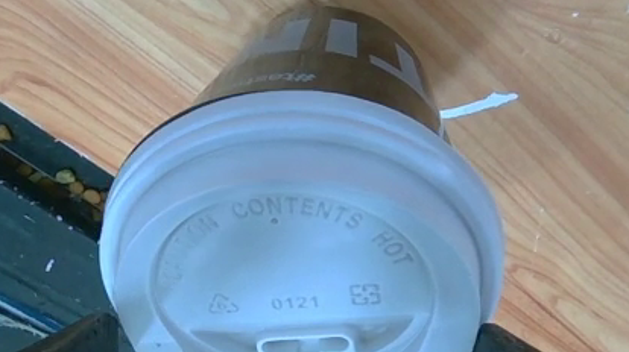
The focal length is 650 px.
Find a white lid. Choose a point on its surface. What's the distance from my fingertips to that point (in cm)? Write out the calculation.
Where the fingertips would meet: pixel (292, 327), depth ≈ 14.9 cm
White lid: pixel (304, 237), depth ≈ 12.6 cm
Ahead = object depth − fingertip depth = 12.6 − 14.9 = -2.3 cm
Right of the fingertips ≈ 0.3 cm
Down from the fingertips ≈ -2.0 cm
Total distance = √(ahead² + right² + down²) = √((-2.3)² + 0.3² + (-2.0)²) = 3.1 cm
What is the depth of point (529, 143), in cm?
22.6
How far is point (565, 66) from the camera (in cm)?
20.7
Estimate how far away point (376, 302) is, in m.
0.14
